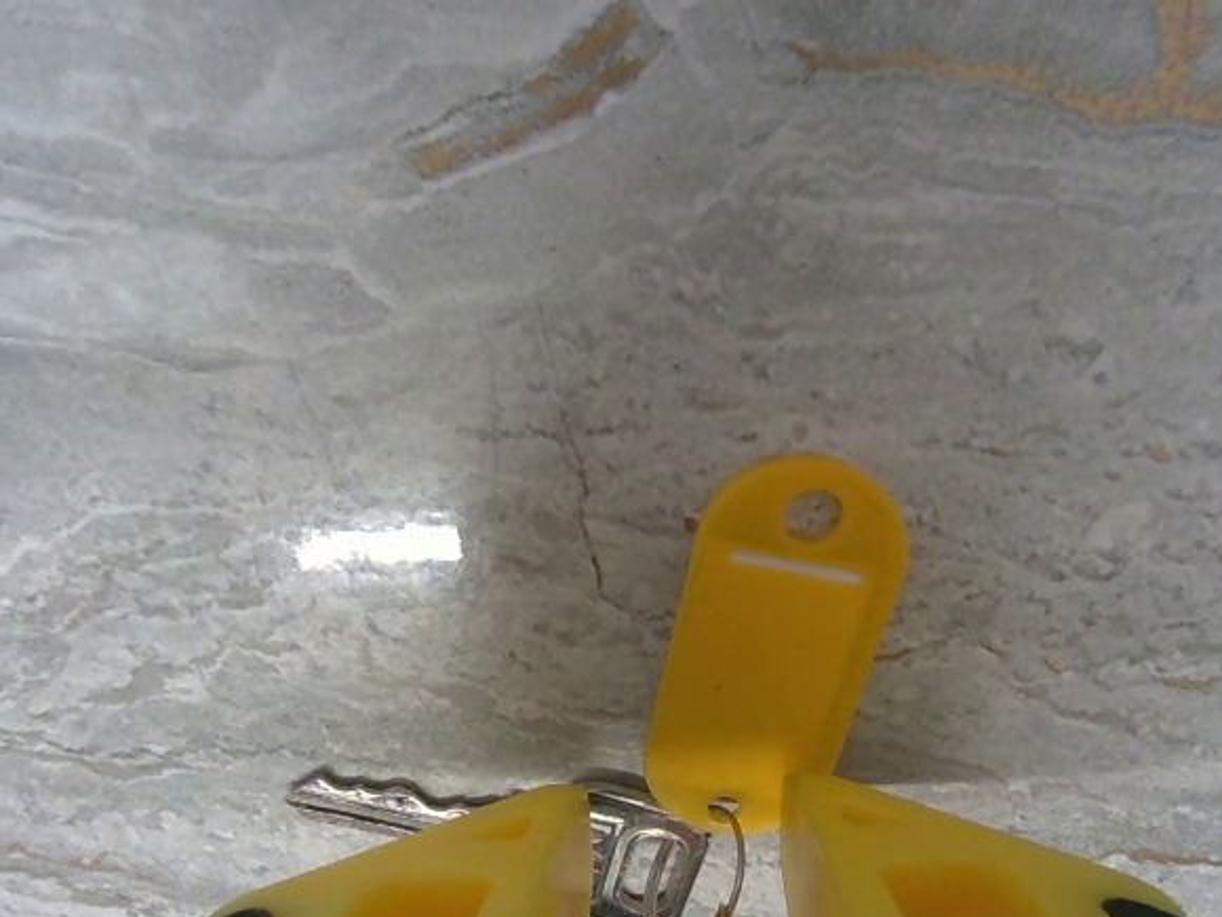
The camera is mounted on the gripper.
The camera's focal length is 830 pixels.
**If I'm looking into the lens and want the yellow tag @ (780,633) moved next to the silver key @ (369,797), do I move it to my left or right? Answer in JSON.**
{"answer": "right"}

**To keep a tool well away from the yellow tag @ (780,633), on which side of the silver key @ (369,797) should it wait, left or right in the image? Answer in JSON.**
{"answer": "left"}

